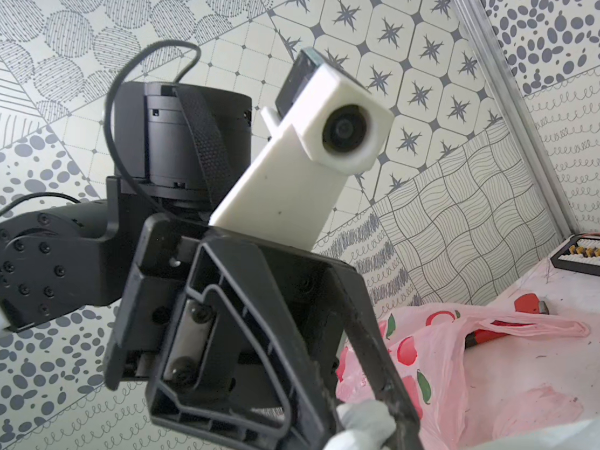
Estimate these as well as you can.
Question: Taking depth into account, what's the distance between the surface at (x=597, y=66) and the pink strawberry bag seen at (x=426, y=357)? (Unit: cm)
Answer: Around 45.5 cm, point to point.

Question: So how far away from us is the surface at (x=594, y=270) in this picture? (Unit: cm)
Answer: I'd say 47.2 cm.

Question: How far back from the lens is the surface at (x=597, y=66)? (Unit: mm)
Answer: About 449 mm from the camera.

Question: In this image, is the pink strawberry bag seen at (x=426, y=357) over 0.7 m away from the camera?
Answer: nope

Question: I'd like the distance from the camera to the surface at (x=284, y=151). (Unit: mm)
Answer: Looks like 152 mm.

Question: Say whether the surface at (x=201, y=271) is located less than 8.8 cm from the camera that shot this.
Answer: nope

